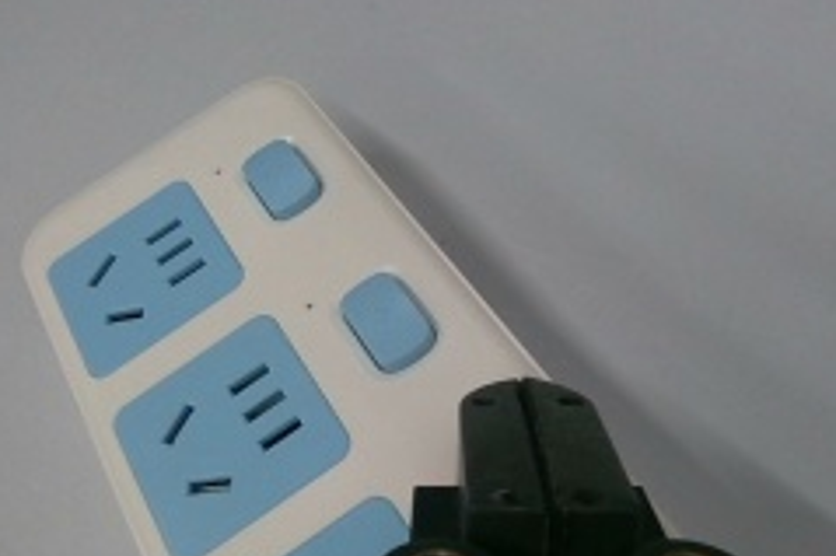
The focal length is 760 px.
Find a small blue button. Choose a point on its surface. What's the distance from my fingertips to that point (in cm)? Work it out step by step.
Where the fingertips would meet: at (503, 432), depth: about 11.2 cm
Small blue button: at (386, 316), depth: about 12.8 cm
Ahead = object depth - fingertip depth = 12.8 - 11.2 = 1.6 cm
Right of the fingertips: about -1.8 cm
Down from the fingertips: about -1.9 cm
Straight-line distance = sqrt(ahead^2 + right^2 + down^2) = sqrt(1.6^2 + (-1.8)^2 + (-1.9)^2) = 3.1 cm
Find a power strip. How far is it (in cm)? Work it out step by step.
Location: (278, 333)
Edges: (116, 495), (426, 234)
Apparent size = sqrt((426 - 116)^2 + (495 - 234)^2) = 405 px
Physical size: about 7.0 cm
Depth = focal length * physical size / apparent size = 760 * 7.0 / 405 = 13.1 cm
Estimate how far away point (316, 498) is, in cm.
11.9
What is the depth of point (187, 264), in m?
0.145
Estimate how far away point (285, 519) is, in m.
0.118
